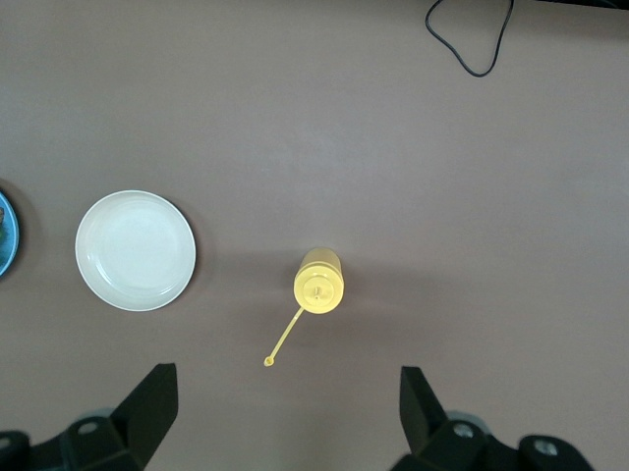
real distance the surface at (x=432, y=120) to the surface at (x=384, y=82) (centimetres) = 10
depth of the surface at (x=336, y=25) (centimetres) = 60
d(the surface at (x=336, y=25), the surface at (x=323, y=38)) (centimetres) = 3
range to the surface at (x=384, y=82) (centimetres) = 60
